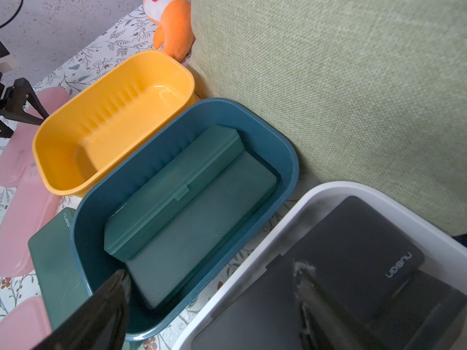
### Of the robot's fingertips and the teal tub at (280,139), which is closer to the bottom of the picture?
The robot's fingertips.

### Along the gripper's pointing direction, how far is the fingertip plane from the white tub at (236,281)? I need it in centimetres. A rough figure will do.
5 centimetres.

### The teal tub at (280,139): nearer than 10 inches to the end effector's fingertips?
Yep.

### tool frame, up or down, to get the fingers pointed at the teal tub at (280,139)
Up.

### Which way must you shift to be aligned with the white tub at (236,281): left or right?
Right.

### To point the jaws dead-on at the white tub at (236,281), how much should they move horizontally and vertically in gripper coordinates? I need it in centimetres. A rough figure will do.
Right 2 centimetres and down 7 centimetres.

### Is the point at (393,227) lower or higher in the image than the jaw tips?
Higher.

